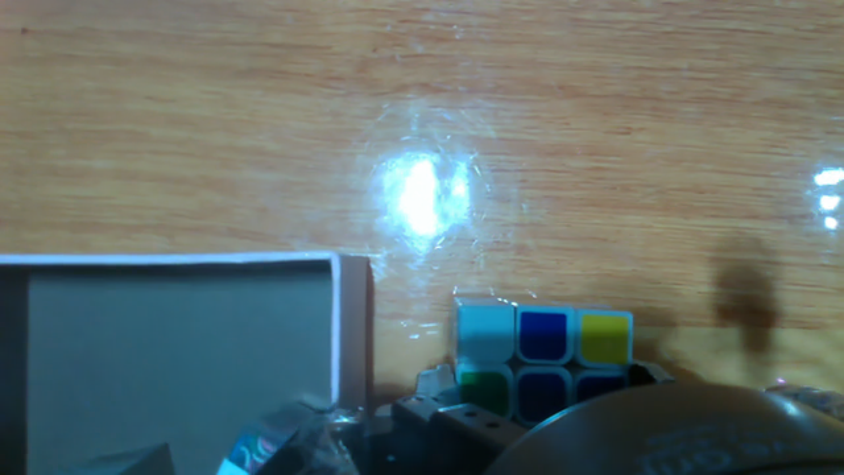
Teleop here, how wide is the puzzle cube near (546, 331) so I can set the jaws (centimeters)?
2 cm
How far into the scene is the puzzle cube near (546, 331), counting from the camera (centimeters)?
19 cm
